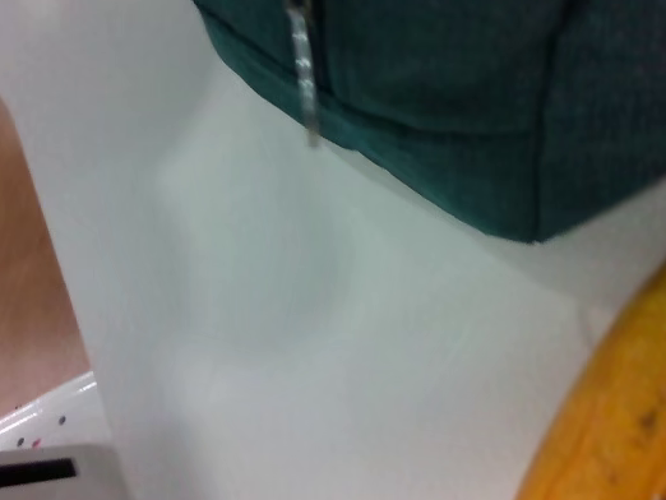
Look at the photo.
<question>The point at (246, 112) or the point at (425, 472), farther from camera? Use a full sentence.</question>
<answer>Between the point at (246, 112) and the point at (425, 472), the one lying at greater depth is the point at (246, 112).</answer>
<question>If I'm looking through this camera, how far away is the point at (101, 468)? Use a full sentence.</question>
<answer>From the viewpoint of this photo, the point at (101, 468) is 71.4 cm away.</answer>
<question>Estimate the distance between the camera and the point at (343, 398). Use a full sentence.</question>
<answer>The photo places the point at (343, 398) at a depth of 25.7 cm.</answer>
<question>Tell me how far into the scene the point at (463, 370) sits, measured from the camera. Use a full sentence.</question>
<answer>Seen from the camera, the point at (463, 370) lies at a depth of 24.5 cm.</answer>
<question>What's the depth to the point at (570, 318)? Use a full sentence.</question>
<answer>Along the camera's viewing axis, the point at (570, 318) is 23.7 cm out.</answer>
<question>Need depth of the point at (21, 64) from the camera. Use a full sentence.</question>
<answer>The camera is separated from the point at (21, 64) by 32.6 cm.</answer>
